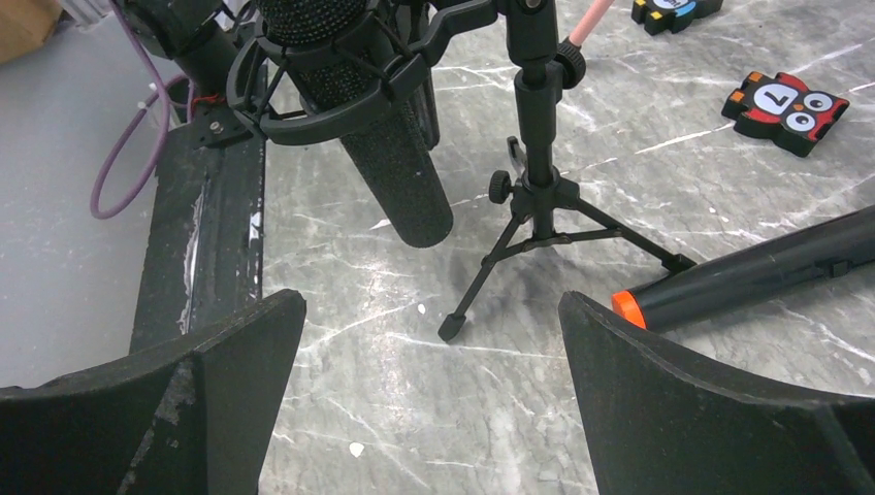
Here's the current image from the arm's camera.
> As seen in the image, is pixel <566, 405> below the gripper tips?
Yes
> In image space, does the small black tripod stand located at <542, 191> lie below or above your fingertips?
Above
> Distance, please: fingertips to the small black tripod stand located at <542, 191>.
Around 5.7 inches
